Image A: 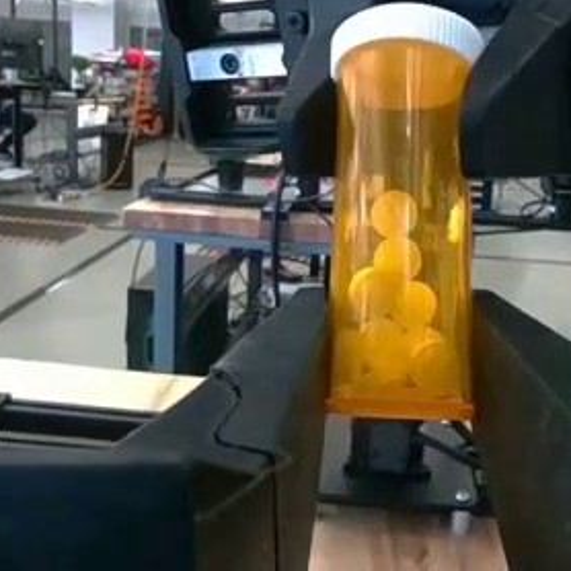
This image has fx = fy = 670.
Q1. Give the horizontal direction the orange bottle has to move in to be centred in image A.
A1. left

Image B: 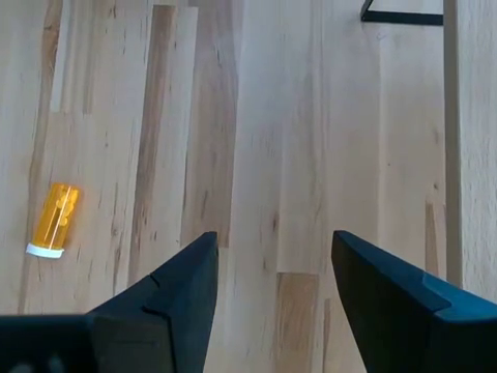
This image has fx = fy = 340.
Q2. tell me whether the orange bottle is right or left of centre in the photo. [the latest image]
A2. left

